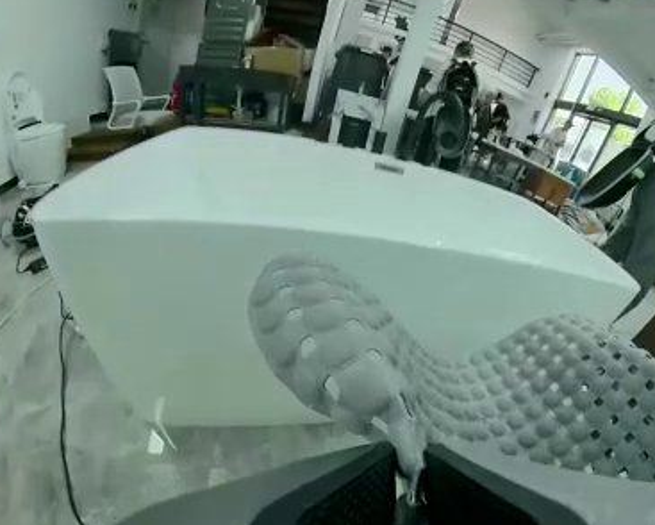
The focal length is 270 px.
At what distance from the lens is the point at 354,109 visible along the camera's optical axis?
247.5 cm

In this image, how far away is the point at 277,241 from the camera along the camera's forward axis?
38.5 cm

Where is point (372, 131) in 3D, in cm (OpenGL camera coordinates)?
(37.4, 128.3, -256.8)

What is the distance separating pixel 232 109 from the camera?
288.6cm

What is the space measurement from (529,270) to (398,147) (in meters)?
2.94

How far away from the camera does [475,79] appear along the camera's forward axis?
1.93 meters

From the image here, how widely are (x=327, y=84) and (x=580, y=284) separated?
11.132 ft

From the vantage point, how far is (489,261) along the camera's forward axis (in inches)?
16.18

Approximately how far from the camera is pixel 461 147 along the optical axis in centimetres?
221.2

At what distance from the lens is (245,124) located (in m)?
2.77

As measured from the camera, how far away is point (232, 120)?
8.982ft

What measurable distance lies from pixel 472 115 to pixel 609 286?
218.8 cm

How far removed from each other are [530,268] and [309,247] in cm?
40.6

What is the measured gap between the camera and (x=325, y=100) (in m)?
3.12

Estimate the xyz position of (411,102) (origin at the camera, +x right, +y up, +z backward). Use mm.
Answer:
(828, 1836, -2824)

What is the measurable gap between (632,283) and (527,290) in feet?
1.65

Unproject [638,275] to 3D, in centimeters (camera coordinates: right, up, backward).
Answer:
(140.2, 1.8, -72.6)
